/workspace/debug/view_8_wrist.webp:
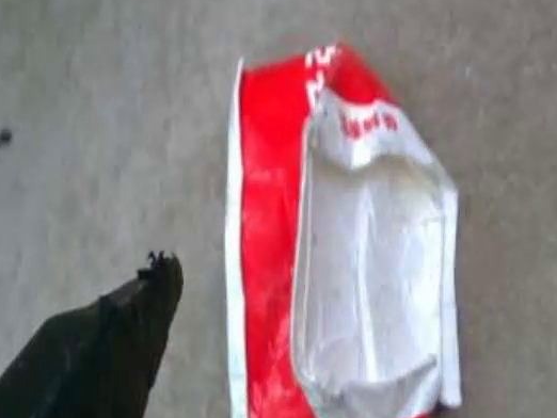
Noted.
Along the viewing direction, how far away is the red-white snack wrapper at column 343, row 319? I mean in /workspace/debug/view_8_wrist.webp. Estimated at 7.0 inches.
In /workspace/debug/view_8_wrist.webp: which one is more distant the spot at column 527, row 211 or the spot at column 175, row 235 The spot at column 175, row 235, by depth.
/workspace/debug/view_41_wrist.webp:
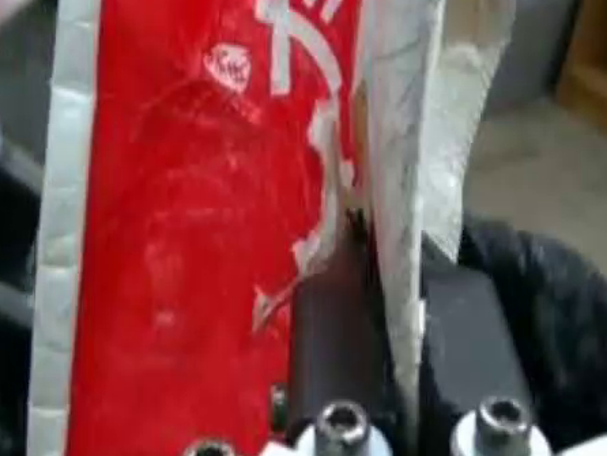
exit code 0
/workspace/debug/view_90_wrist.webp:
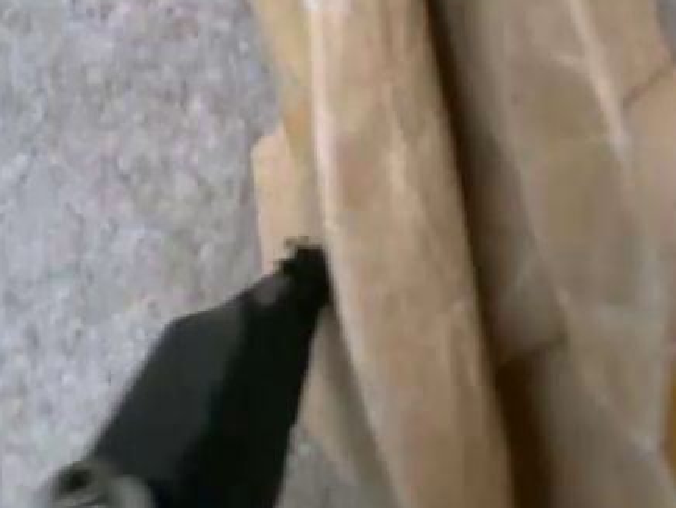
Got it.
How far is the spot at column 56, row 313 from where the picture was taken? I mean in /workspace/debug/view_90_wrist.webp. Its depth is about 6.0 inches.
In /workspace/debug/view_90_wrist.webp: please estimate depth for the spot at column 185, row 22 About 5.7 inches.
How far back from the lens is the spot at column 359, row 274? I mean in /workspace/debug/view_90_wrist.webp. I'd say 3.8 inches.
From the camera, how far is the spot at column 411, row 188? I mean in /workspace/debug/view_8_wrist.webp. About 8.0 inches.
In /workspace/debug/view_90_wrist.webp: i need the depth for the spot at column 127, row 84 The camera is 5.9 inches from the spot at column 127, row 84.
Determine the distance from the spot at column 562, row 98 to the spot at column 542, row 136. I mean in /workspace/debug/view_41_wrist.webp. approx 6.6 inches
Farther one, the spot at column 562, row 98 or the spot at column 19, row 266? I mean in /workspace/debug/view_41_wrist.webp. Farther: the spot at column 562, row 98
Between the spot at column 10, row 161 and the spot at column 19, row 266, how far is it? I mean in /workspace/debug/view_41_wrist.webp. I get 1.0 inches.
